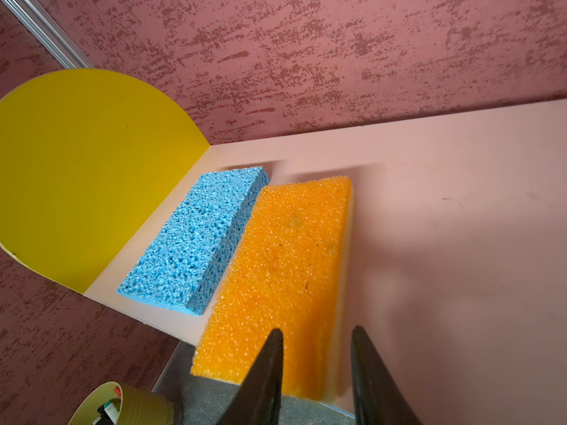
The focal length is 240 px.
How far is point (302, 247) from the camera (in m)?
0.137
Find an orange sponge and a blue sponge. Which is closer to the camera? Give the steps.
Orange sponge: pixel (290, 264), depth ≈ 13.1 cm
Blue sponge: pixel (197, 242), depth ≈ 17.8 cm
Comparison: 13.1 < 17.8
Closer to the camera: orange sponge
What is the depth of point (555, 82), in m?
0.271
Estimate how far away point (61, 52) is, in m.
0.460
